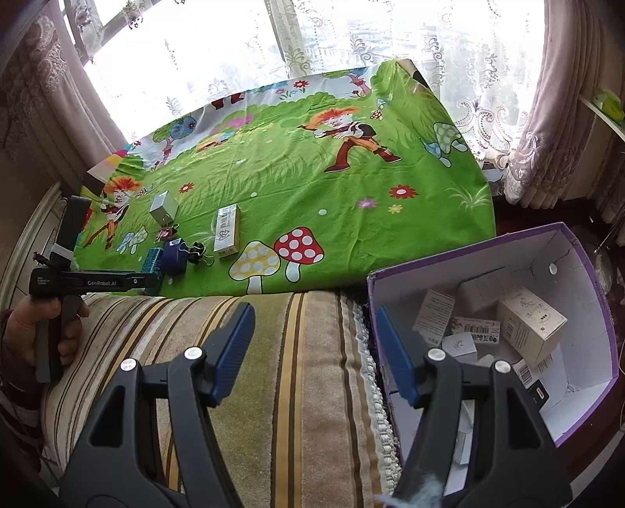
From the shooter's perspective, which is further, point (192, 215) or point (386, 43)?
point (386, 43)

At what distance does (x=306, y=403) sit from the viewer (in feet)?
0.392

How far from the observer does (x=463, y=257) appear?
225 millimetres

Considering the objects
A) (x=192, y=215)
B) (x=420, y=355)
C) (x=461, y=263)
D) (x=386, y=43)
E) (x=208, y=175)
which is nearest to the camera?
(x=420, y=355)

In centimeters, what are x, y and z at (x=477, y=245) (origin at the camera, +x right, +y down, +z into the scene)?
(17.1, 0.3, 21.4)

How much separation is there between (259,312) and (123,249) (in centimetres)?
37.3

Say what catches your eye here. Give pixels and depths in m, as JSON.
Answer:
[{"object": "striped cushion", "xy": [273, 351], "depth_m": 0.152}, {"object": "teal box", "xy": [152, 260], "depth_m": 0.278}]

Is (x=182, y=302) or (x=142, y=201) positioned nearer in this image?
(x=182, y=302)

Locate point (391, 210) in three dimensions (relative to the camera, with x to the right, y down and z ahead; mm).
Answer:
(90, -38, 276)

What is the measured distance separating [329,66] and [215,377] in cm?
76.8

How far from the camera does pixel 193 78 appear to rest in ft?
1.821

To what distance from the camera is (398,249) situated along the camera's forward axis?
0.243m

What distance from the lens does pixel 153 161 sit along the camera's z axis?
58.7 centimetres

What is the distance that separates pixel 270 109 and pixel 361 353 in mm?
612

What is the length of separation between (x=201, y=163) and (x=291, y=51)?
16.47 inches

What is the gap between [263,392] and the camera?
0.400 feet

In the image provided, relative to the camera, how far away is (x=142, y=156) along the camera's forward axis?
0.588 meters

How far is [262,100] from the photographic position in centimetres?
58.9
